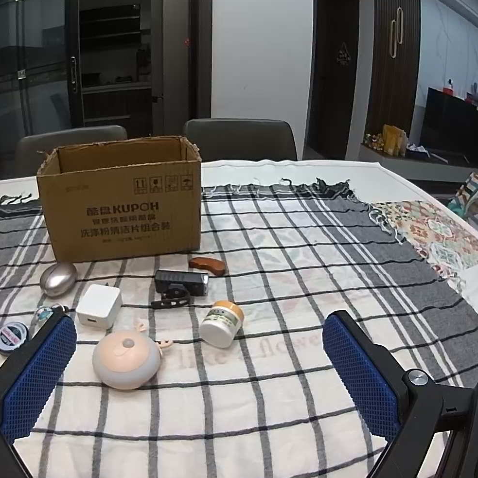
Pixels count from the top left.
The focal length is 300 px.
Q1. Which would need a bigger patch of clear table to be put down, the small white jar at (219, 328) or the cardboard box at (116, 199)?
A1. The cardboard box.

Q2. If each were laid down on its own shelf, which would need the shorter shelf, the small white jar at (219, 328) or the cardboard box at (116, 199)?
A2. The small white jar.

